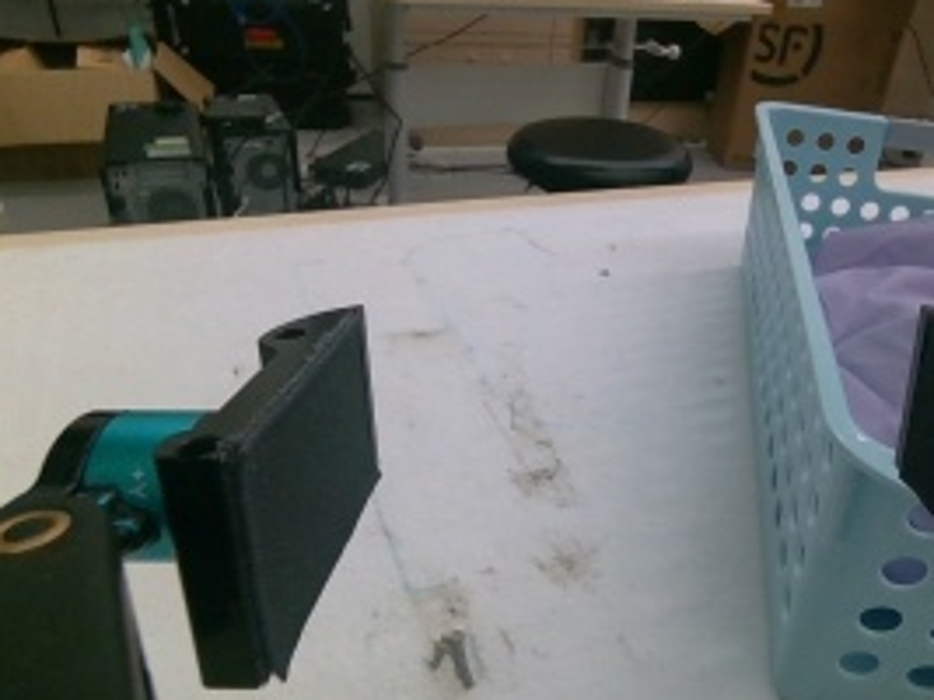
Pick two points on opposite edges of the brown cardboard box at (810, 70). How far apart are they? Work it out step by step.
Actual size ≈ 56.9 cm
Opposite edges: (724, 51), (884, 87)
Size in the image = √((884 − 724)² + (87 − 51)²) = 164 px
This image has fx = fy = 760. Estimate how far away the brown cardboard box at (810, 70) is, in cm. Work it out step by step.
Distance from the camera = focal length × actual size ÷ size in the image = 760 × 56.9 ÷ 164 = 263.7 cm
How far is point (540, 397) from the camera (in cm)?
28.9
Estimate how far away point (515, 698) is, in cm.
18.2
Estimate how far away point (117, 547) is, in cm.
6.1
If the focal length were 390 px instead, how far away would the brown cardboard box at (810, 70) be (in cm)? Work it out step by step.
Distance from the camera = focal length × actual size ÷ size in the image = 390 × 56.9 ÷ 164 = 135.3 cm
